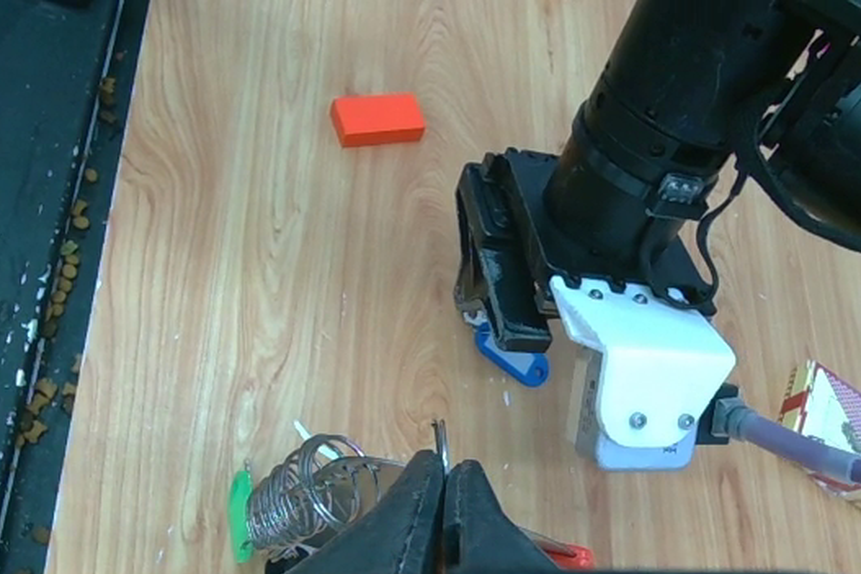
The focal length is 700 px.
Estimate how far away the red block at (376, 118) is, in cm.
41.7
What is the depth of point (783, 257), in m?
0.510
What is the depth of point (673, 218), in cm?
25.7
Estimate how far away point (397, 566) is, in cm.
8.8
